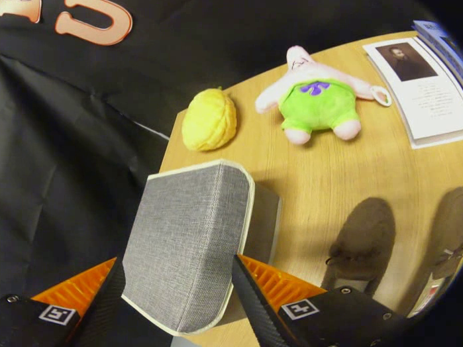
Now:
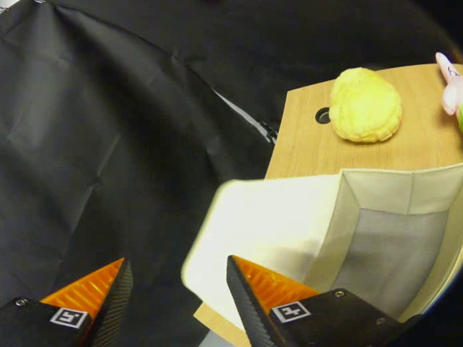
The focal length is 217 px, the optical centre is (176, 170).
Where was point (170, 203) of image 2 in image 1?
[102, 213]
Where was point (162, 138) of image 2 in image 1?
[88, 163]
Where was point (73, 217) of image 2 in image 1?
[31, 230]
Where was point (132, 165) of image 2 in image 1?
[68, 187]
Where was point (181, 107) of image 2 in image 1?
[100, 137]
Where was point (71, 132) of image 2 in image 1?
[21, 165]
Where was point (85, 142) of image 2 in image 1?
[32, 172]
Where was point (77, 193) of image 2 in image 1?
[31, 211]
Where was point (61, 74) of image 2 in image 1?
[9, 119]
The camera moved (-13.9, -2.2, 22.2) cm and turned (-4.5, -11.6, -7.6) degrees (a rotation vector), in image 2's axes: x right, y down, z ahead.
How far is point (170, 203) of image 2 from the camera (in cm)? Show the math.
In image 1: (102, 213)
Lens distortion: too large to triangulate
Estimated depth ~ 75.0 cm
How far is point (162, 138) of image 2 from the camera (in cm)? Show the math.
In image 1: (88, 163)
Lens distortion: too large to triangulate
Estimated depth ~ 74.8 cm
